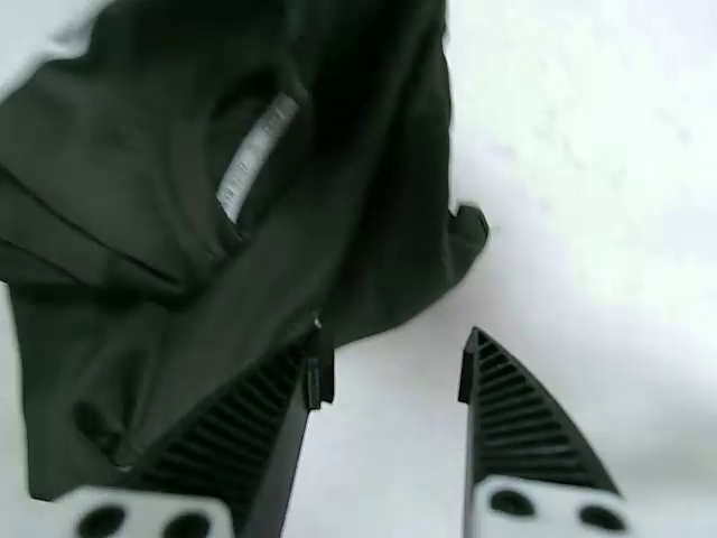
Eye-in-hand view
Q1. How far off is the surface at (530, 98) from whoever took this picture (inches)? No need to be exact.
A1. The depth is 10 inches.

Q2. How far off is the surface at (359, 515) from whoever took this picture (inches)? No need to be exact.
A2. The depth is 11 inches.

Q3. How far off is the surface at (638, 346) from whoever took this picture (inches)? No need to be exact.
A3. The depth is 10 inches.

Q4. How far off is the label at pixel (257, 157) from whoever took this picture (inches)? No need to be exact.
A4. The depth is 9 inches.

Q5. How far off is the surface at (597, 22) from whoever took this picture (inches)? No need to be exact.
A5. The depth is 9 inches.

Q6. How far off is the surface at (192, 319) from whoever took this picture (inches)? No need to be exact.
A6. The depth is 10 inches.

